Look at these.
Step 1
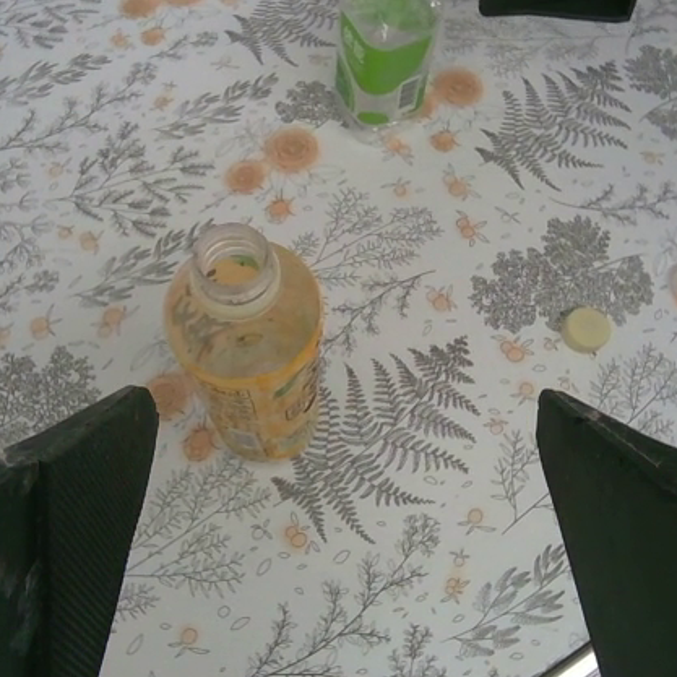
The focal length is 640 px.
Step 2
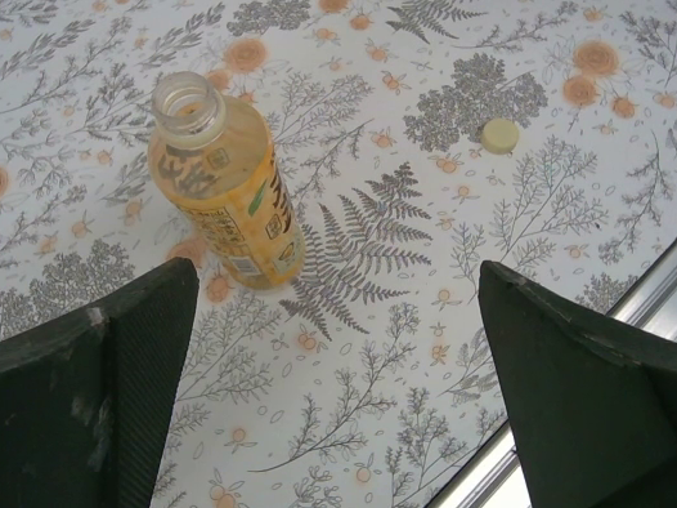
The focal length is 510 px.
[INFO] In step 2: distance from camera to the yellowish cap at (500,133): 42.1 cm
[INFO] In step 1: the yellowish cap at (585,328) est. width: 3.5 cm
